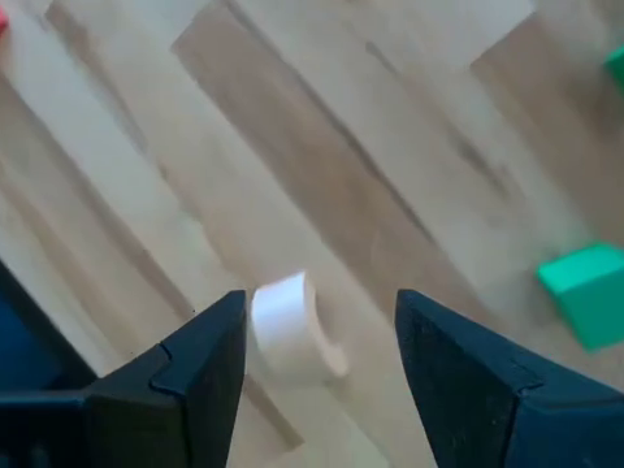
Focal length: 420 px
Would you be wrong to say the green cube seen at (594, 280) is in neither the centre nor the left of the picture?
1. no
2. yes
1.
A scanner reads this picture one horizontal line at a time, beginning with the bottom line. Which of the tape roll or the green cube seen at (594, 280) does it reach first?
1. the green cube
2. the tape roll
2.
Trimming the picture from its right side, which would disappear sooner: the green cube seen at (594, 280) or the tape roll?
1. the green cube
2. the tape roll
1.
